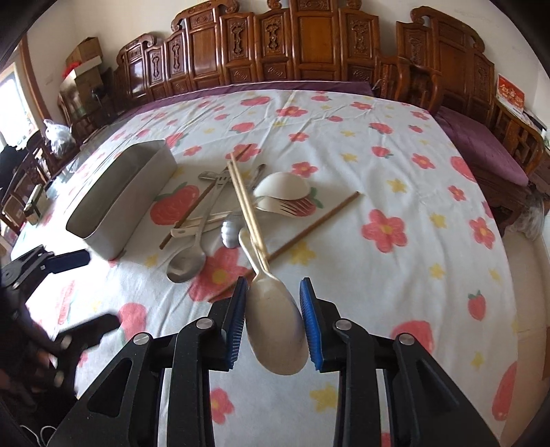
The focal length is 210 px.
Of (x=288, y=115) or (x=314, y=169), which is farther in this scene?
(x=288, y=115)

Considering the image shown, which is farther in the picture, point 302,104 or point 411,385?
point 302,104

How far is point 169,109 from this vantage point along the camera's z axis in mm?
580

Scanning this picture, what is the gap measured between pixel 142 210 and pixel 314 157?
0.868ft

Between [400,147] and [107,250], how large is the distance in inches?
18.96

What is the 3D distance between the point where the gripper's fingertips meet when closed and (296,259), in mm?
78

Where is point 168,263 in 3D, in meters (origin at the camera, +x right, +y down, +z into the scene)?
(-0.118, 0.036, 0.216)

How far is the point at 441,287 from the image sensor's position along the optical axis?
161 mm

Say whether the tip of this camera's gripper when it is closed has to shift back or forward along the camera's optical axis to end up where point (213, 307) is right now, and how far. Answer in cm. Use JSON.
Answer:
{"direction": "back", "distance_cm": 3.7}

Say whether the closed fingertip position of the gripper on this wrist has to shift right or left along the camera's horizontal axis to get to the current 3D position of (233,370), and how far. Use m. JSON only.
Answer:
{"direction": "left", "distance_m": 0.035}

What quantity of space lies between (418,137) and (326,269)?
0.36 metres

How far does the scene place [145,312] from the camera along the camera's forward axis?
0.599 ft

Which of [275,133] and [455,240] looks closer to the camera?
[455,240]

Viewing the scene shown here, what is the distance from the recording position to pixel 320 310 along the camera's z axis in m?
0.09

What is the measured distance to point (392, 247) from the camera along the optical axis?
0.647 feet

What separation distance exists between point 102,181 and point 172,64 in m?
1.40

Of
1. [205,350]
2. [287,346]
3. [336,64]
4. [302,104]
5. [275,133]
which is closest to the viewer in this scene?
[205,350]

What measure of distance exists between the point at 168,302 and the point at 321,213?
7.53 inches

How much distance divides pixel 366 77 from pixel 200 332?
4.200 feet

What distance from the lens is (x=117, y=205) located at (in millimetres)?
217

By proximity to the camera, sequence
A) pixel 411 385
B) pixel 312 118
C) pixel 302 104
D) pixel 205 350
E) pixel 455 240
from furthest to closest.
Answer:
pixel 302 104
pixel 312 118
pixel 455 240
pixel 205 350
pixel 411 385

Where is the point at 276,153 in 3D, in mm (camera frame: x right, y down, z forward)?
(4, -122, 314)

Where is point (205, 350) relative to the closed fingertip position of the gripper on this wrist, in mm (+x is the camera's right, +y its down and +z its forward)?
(-27, 8, -62)

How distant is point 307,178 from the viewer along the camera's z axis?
27.0 cm

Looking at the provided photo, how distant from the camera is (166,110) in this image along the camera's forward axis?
0.58 meters

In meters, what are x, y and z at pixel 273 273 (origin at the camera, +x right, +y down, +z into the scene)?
(0.000, 0.039, 0.197)

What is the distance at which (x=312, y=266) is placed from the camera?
0.20 metres
